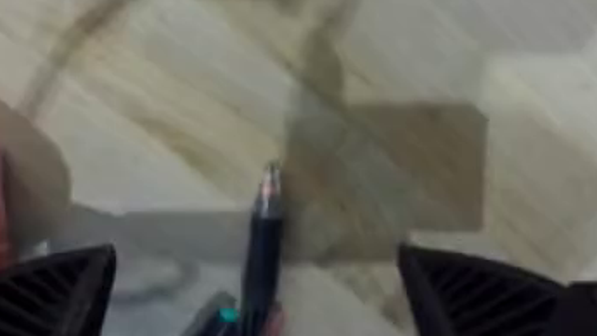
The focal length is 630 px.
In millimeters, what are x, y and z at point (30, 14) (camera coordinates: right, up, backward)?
(-86, 49, -201)

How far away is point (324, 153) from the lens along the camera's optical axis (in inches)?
8.50

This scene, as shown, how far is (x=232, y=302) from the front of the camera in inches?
8.99

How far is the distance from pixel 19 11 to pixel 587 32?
0.180 metres

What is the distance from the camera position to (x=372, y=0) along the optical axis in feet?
0.671

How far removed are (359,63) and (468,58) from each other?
0.113 feet

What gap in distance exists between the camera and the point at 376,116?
21.4cm

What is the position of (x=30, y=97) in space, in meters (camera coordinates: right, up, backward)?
(-0.090, 0.024, -0.208)

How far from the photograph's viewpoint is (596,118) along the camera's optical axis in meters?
0.216

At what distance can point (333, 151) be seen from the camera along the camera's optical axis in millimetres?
216

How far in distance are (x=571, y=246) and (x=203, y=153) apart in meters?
0.132

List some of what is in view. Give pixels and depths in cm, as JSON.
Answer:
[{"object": "pen", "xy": [253, 279], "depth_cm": 21.9}]

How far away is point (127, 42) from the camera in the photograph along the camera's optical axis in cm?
20.4

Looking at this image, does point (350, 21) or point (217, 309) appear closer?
point (350, 21)

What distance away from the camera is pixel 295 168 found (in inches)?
8.54

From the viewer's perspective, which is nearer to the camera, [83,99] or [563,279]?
[83,99]

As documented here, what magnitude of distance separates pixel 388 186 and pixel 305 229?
32 mm

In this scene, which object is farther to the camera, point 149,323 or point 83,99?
point 149,323
